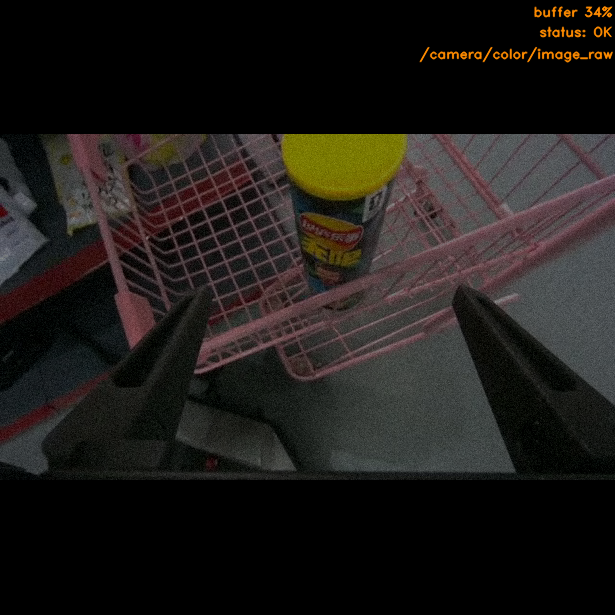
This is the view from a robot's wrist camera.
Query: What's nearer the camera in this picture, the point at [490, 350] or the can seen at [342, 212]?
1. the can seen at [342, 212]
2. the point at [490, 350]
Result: 2
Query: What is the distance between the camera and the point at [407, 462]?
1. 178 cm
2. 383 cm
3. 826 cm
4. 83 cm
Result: 4
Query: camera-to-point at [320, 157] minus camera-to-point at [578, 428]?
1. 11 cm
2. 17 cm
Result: 1
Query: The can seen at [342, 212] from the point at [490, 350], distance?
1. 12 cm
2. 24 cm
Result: 1
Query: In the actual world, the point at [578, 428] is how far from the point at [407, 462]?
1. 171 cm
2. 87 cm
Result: 2
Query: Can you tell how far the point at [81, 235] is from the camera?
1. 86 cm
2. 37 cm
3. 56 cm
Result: 3
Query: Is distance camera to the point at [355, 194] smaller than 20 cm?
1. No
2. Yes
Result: 2
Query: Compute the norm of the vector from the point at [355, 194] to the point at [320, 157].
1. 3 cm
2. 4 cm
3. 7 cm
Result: 1
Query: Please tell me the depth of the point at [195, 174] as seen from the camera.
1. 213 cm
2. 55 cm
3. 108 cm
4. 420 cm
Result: 2
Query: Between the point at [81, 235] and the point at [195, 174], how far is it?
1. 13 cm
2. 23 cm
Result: 2
